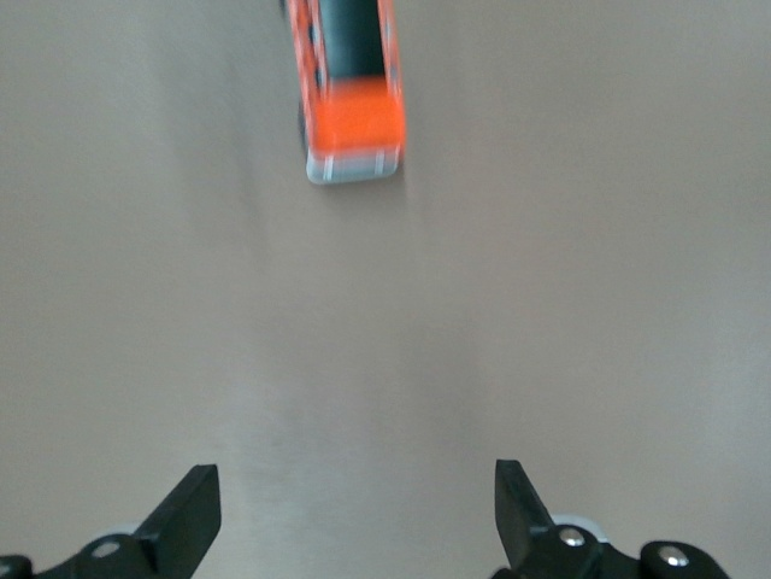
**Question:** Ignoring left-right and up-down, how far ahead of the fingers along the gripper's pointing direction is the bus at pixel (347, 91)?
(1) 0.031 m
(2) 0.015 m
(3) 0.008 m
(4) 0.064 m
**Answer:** (4)

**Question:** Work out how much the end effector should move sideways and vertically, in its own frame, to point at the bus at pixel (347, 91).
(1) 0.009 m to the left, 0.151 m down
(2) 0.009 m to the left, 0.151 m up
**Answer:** (2)

